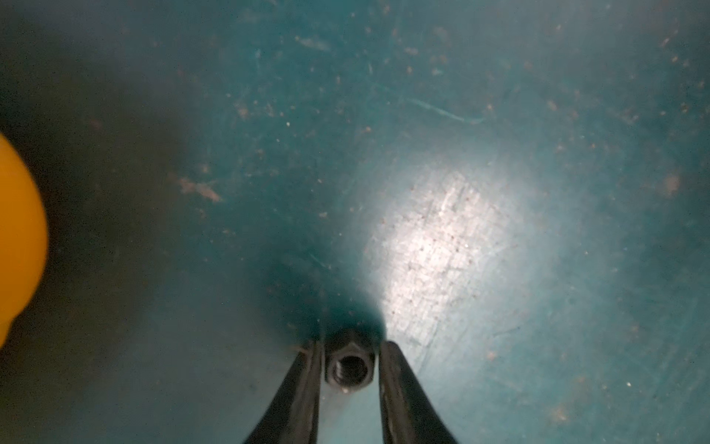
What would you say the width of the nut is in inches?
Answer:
0.7 in
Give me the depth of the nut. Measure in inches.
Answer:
3.4 in
